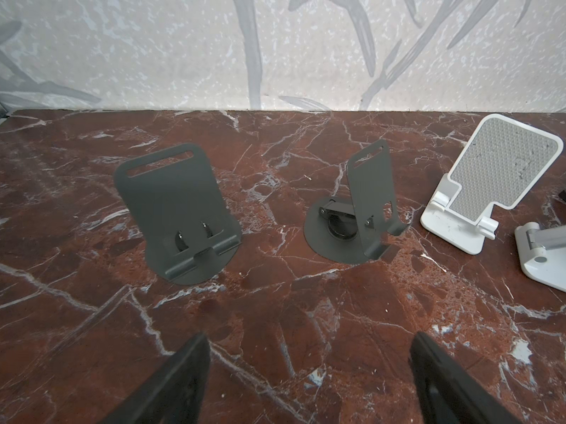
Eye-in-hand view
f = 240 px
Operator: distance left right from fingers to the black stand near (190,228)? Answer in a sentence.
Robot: Taken left-right from the claw, the black stand near (190,228) is located 9.2 centimeters left.
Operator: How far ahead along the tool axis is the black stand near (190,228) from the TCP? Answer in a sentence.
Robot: Measured along the approach axis, the fingertips are short of the black stand near (190,228) by 9.5 centimeters.
